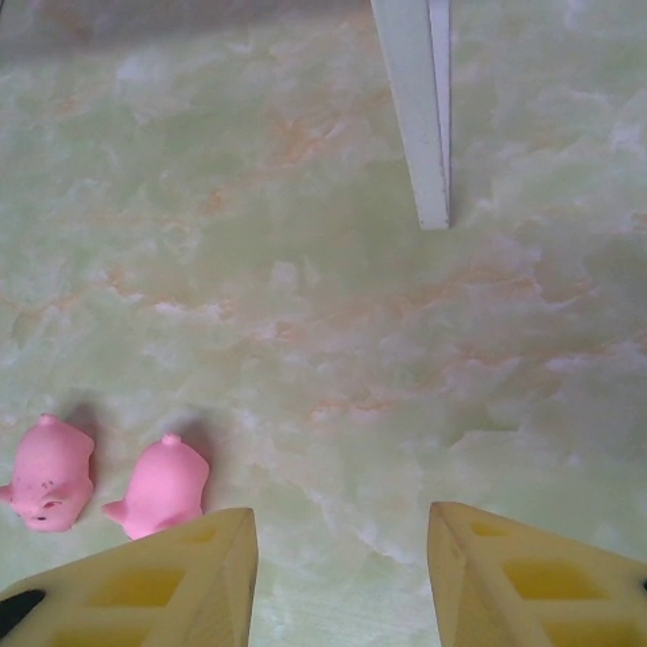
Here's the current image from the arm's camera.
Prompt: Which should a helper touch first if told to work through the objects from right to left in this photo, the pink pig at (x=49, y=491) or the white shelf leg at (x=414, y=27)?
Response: the white shelf leg

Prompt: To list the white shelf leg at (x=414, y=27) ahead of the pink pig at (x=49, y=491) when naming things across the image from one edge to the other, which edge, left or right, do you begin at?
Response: right

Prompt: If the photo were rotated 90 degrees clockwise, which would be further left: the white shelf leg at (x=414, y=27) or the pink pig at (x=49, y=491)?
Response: the pink pig

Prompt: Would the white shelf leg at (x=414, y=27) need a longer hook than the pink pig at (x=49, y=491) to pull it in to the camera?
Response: no

